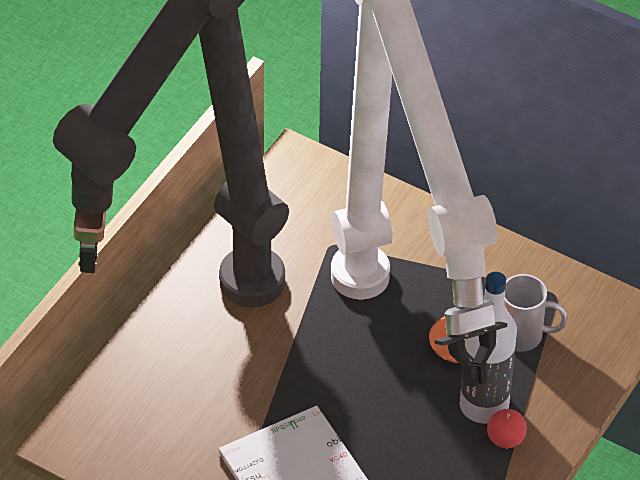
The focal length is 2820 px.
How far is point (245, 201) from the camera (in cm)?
428.5
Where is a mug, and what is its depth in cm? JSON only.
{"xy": [530, 310], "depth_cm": 432.8}
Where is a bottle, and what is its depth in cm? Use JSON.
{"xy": [498, 364], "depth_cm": 420.4}
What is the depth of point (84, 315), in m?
4.421
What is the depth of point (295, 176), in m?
4.638
